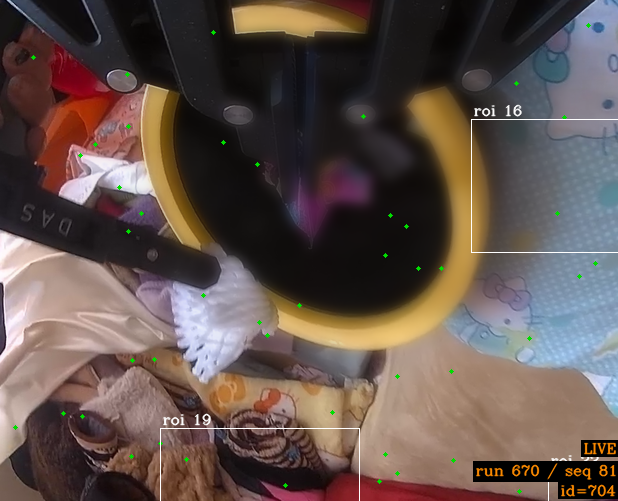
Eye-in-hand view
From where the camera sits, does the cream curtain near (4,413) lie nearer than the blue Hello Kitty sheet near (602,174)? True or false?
False
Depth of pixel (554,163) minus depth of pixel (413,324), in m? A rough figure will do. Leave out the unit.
-0.06
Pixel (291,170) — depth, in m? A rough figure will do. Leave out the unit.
0.11
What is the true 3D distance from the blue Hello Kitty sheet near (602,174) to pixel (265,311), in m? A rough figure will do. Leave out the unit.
0.22
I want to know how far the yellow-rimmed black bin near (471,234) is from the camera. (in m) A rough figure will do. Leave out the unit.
0.18
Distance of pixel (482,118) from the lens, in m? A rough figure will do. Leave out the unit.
0.22
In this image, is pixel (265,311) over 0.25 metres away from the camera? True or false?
False
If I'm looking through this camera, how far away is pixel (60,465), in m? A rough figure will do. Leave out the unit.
0.64
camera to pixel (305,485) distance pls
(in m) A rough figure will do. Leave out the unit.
0.72
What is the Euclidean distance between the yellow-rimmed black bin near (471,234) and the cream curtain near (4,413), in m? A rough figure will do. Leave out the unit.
1.19
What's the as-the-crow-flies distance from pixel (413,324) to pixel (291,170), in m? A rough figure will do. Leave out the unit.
0.18
